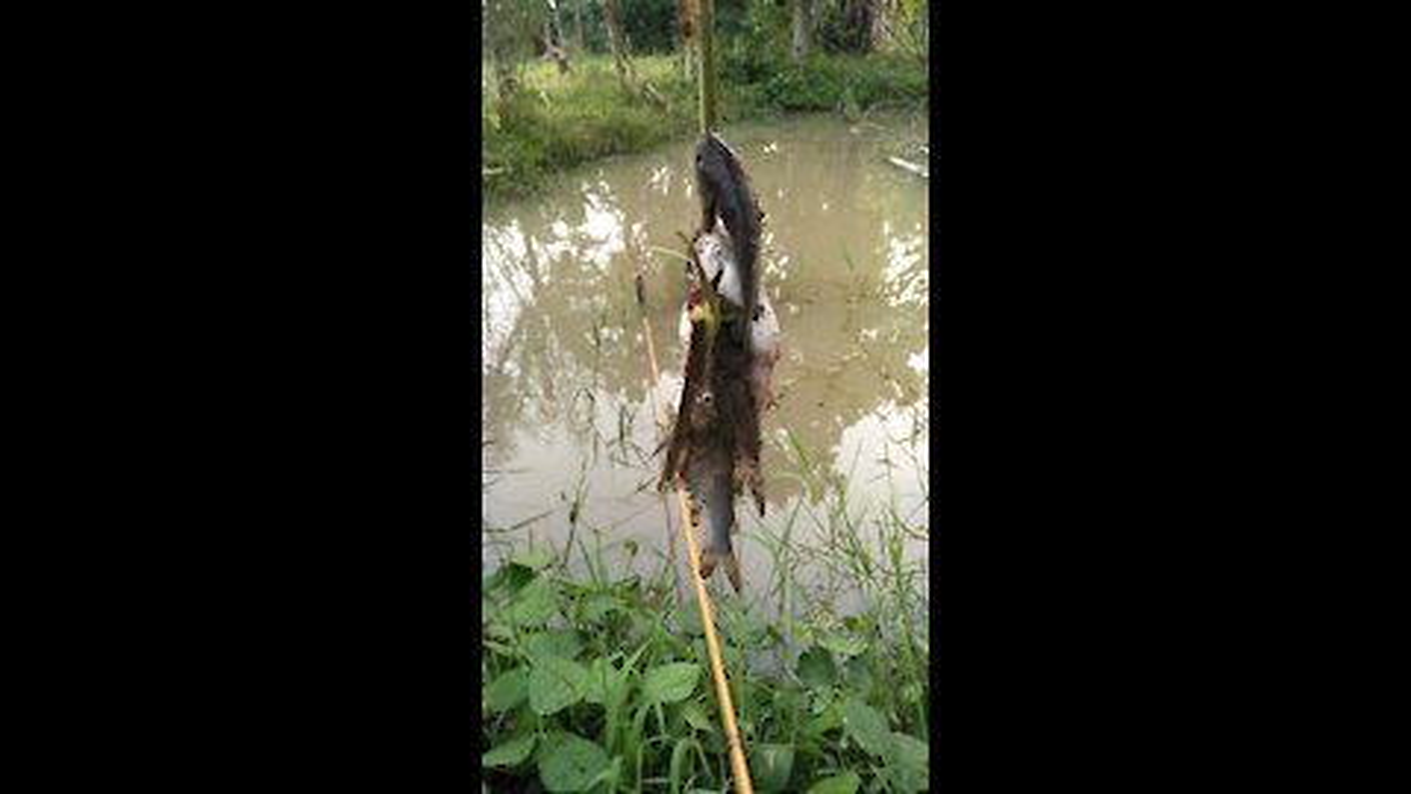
- Find the distance between the fish seen at (733, 219) and the camera. (in feet) A rough figure will do.
= 5
- Give the depth of the spot at (721, 363) relative to the camera. (in feet) A rough figure will do.
= 5
- The spot at (706, 327) is how far from the camera (feet)? A rough figure will do.
= 5
